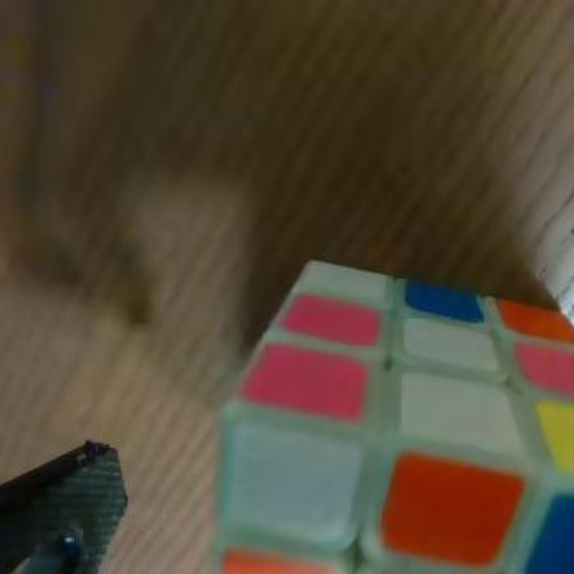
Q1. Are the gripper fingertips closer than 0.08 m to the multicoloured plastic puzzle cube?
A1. Yes

